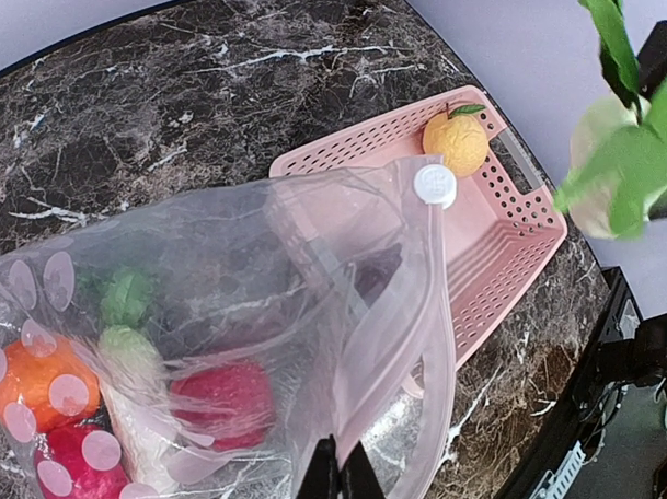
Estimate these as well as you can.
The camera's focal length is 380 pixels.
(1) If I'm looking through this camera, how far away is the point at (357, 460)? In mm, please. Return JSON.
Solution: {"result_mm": 77}
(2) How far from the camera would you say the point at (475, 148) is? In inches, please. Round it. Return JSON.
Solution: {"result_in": 15}
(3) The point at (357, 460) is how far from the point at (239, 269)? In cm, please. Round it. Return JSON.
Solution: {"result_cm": 24}
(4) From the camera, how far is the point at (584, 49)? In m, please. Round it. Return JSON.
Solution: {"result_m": 0.44}
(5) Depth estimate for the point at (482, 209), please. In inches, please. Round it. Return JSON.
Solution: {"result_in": 17}
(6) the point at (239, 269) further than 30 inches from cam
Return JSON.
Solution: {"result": false}
